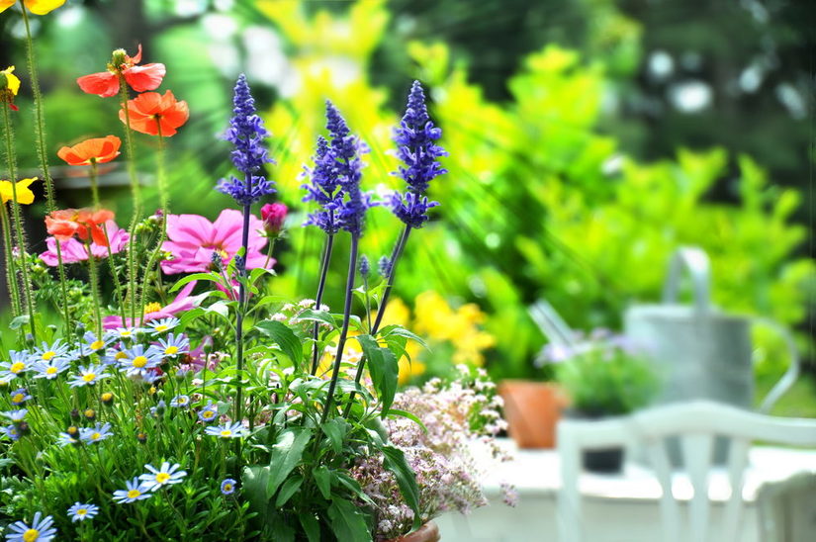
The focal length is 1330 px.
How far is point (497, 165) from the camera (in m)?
2.180
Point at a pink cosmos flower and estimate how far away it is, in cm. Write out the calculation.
Position in the image: (211, 241)
Endpoints: (161, 246), (264, 237)
Span in the image = √((264 - 161)² + (246 - 237)²) = 103 px
Physical span ≈ 7.6 cm
Depth = focal length × physical span / span in the image = 1330 × 7.6 / 103 = 98.1 cm
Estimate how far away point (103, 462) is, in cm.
89.4
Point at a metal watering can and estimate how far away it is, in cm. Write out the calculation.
Position in the image: (701, 342)
Endpoints: (664, 303), (769, 407)
Span in the image = √((769 - 664)² + (407 - 303)²) = 148 px
Physical span ≈ 21.1 cm
Depth = focal length × physical span / span in the image = 1330 × 21.1 / 148 = 189.6 cm
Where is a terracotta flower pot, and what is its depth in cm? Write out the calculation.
Position in the image: (532, 411)
Endpoints: (522, 380), (543, 447)
Span in the image = √((543 - 522)² + (447 - 380)²) = 70 px
Physical span ≈ 10.5 cm
Depth = focal length × physical span / span in the image = 1330 × 10.5 / 70 = 199.5 cm
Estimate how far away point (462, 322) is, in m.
1.695
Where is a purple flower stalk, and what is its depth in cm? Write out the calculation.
Position in the image: (416, 160)
Endpoints: (412, 226), (418, 81)
Span in the image = √((418 - 412)² + (226 - 81)²) = 145 px
Physical span ≈ 9.9 cm
Depth = focal length × physical span / span in the image = 1330 × 9.9 / 145 = 90.8 cm
